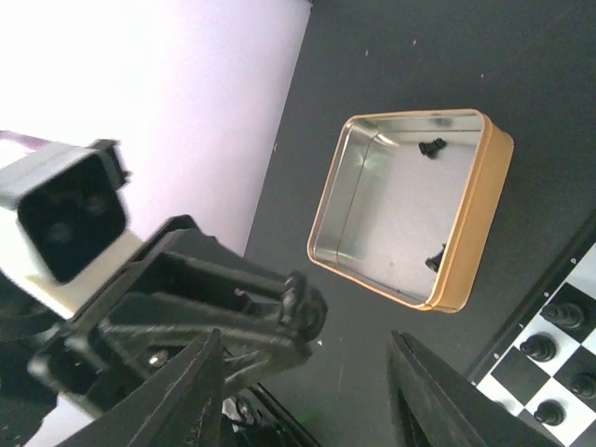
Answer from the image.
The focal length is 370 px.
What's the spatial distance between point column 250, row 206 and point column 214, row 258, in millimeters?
590

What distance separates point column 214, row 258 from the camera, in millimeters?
164

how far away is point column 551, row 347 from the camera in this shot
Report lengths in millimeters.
261

